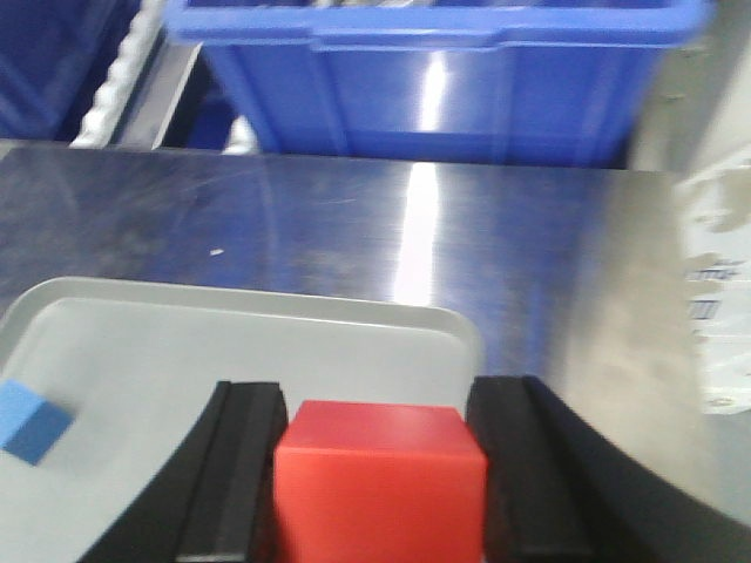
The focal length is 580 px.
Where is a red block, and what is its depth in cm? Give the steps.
Location: (379, 483)
Edge pixels: (275, 482), (485, 482)
Apparent size = 485 − 275 = 210 px
Physical size ≈ 3.2 cm
Distance from the camera = focal length × physical size ÷ apparent size = 580 × 3.2 ÷ 210 = 8.8 cm
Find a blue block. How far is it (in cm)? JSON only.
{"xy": [32, 422], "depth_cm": 36.3}
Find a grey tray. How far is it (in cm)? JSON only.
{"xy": [132, 354], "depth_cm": 41.8}
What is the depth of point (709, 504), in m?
0.317
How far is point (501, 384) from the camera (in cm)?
11.2
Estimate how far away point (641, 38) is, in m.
0.354
